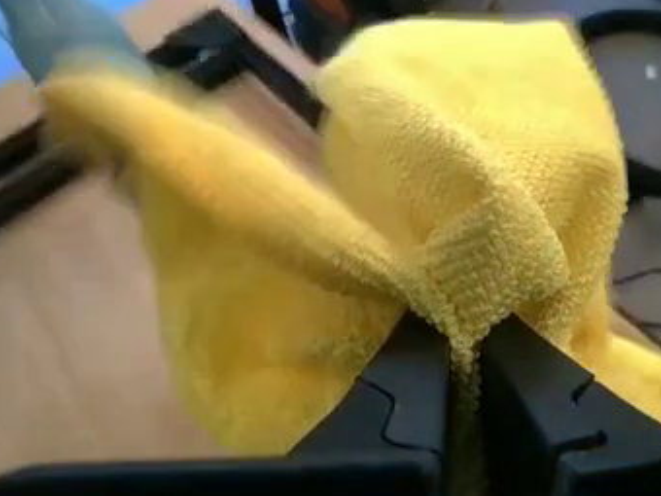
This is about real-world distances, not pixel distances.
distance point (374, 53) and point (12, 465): 415 millimetres
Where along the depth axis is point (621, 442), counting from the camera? 59 millimetres
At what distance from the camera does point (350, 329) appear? 112 millimetres
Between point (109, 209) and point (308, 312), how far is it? 456 millimetres
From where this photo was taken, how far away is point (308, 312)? 120 millimetres
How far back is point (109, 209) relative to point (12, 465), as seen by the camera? 105 millimetres
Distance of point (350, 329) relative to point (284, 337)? 20 millimetres
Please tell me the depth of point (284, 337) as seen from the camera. 127 millimetres
